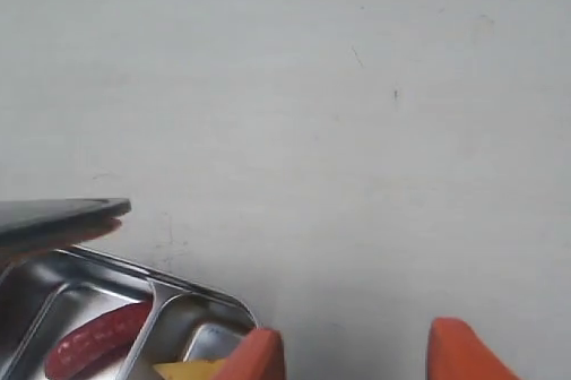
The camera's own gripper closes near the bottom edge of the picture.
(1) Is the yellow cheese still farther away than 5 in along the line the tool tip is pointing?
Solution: yes
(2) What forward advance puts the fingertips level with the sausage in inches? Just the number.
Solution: 10.5
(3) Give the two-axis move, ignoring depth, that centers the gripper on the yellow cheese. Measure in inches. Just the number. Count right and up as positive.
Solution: (-4.7, -7.2)
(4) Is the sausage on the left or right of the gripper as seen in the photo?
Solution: left
